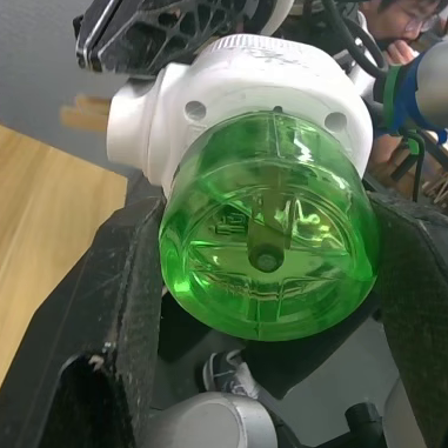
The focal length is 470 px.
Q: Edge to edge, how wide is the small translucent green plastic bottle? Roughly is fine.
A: 4 centimeters
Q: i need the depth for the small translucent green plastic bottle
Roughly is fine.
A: 9 centimeters
